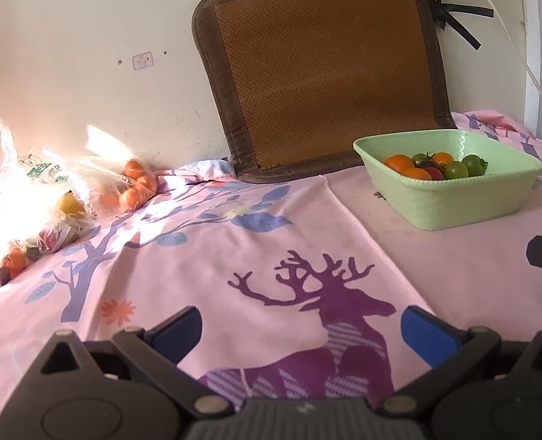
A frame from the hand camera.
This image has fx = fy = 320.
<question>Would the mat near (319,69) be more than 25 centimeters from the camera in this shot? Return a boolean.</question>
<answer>True</answer>
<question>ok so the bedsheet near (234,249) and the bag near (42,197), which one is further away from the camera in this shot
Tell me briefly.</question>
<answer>I think the bag.</answer>
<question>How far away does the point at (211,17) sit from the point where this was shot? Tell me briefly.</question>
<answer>The depth is 39.9 centimeters.</answer>
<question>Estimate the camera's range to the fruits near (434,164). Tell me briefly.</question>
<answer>The depth is 32.5 centimeters.</answer>
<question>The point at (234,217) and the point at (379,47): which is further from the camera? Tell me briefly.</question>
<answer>The point at (379,47).</answer>
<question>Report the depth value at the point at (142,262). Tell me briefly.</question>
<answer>It's 29.5 centimeters away.</answer>
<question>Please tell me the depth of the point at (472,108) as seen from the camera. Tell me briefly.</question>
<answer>It's 50.8 centimeters away.</answer>
